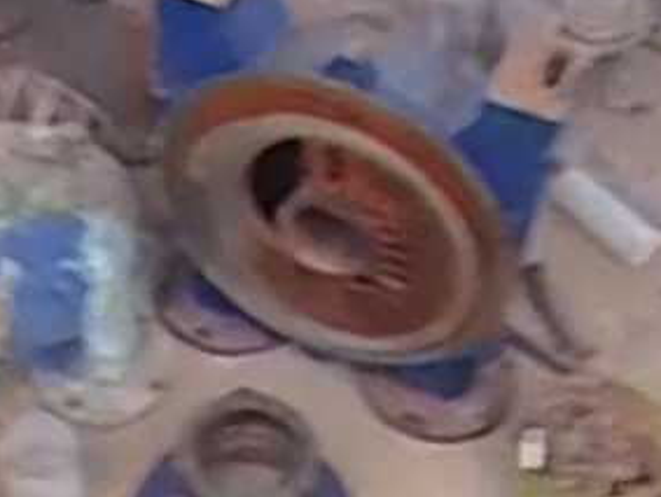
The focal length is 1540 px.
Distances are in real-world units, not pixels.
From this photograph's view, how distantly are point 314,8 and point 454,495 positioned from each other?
598 mm

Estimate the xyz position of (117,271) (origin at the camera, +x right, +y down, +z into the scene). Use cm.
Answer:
(-22.9, 2.5, 165.2)

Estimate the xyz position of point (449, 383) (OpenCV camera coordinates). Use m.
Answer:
(0.133, 0.152, 1.743)

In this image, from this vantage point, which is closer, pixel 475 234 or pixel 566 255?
pixel 475 234

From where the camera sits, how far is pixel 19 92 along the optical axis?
1.79m

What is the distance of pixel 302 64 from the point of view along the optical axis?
59.70 inches

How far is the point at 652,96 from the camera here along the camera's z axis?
6.831 feet

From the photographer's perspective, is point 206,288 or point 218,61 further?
point 206,288

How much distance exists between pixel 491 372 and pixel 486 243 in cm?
21.8

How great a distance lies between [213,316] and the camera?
5.820 feet

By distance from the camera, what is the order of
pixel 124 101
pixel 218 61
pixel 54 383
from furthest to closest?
pixel 124 101 → pixel 54 383 → pixel 218 61

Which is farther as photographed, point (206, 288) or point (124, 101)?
point (124, 101)

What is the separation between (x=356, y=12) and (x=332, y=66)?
1.624 feet

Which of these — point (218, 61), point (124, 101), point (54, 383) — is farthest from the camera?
point (124, 101)

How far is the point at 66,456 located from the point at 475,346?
46.7 cm

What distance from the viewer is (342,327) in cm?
172.9

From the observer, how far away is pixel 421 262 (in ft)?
5.32

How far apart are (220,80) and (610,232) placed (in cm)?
63.9

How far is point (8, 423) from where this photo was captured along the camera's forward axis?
5.513 ft

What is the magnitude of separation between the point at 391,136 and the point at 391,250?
15.0 centimetres

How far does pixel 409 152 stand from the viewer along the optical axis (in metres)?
1.53

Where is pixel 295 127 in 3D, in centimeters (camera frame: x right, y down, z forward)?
(-3.5, -12.2, 154.7)

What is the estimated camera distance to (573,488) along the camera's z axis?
1686mm
